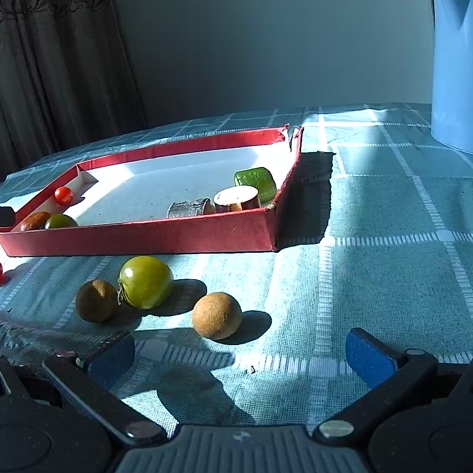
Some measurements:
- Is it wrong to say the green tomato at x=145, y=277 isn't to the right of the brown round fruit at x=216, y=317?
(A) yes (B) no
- (B) no
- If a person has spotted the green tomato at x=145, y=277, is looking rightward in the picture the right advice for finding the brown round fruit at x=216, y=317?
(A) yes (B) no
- (A) yes
